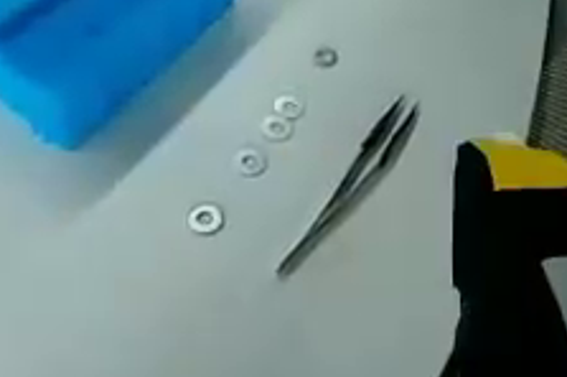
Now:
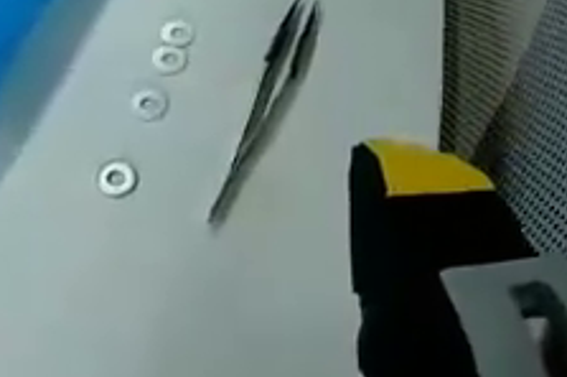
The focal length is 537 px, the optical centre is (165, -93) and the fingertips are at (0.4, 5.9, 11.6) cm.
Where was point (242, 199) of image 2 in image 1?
[313, 258]
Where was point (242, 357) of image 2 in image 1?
out of view
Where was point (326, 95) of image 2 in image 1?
[407, 186]
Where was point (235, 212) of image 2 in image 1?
[303, 268]
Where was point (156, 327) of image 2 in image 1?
[207, 354]
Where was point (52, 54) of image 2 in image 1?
[172, 101]
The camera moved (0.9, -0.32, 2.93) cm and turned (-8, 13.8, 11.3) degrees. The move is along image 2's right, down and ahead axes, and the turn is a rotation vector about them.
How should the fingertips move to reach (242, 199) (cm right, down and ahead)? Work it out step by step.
Match in image 1: (313, 258)
Lens distortion: too large to triangulate
Depth by eye ≈ 18.4 cm
Right of the camera ≈ 3.0 cm
Down from the camera ≈ 11.2 cm
Offset = (right, down, depth) - fingertips = (3.0, 11.2, 18.4) - (0.4, 5.9, 11.6) = (2.6, 5.3, 6.8) cm
Is that point where the fingertips would close? no
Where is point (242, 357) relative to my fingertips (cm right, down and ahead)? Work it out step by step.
Match in image 1: out of view, so can't triangulate
Depth by eye ≈ 13.3 cm
Right of the camera ≈ 2.6 cm
Down from the camera ≈ 15.2 cm
Offset = (right, down, depth) - fingertips = (2.6, 15.2, 13.3) - (0.4, 5.9, 11.6) = (2.2, 9.3, 1.7) cm
Is that point where the fingertips would close? no
